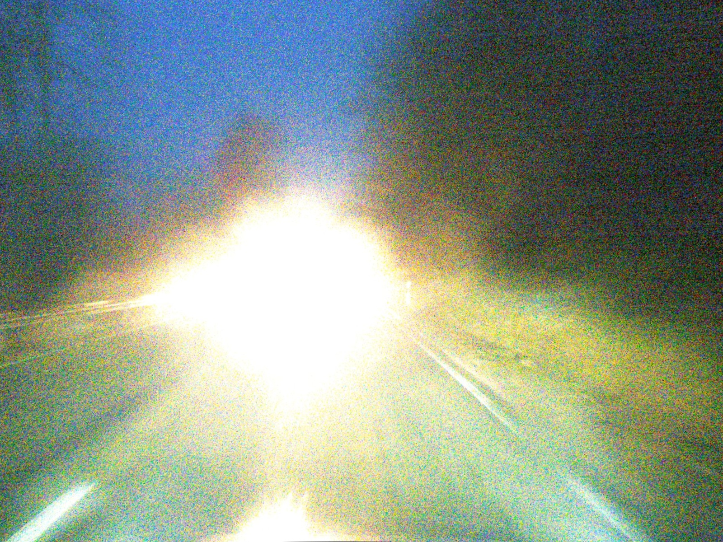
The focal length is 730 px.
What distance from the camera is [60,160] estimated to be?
2346cm

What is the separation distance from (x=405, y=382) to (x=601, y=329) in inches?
140

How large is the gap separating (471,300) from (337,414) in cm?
1477

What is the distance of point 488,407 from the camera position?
8.25 metres

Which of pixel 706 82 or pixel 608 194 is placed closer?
pixel 706 82

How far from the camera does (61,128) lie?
23300 millimetres

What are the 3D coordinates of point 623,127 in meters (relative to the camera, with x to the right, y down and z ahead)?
(7.24, -3.78, 20.35)

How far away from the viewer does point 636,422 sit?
6.70 metres

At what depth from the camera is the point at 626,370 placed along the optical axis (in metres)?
9.09

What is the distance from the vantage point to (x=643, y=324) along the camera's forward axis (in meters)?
11.0

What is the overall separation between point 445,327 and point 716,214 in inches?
259

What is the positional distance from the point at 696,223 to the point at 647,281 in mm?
2268

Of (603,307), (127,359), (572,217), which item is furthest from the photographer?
(572,217)

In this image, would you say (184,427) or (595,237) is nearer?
(184,427)

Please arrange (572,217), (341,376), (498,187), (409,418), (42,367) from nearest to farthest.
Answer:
1. (409,418)
2. (341,376)
3. (42,367)
4. (572,217)
5. (498,187)

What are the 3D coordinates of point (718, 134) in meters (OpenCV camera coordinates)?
(5.86, -2.14, 12.14)

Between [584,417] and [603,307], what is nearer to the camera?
[584,417]

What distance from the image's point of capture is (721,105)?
13726 mm

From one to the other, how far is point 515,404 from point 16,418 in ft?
17.3

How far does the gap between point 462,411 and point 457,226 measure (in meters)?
33.4

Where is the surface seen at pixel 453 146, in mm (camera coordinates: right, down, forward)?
(3785, -4902, 30208)

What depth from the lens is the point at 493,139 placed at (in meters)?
28.3

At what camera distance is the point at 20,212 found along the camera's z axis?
22.5m
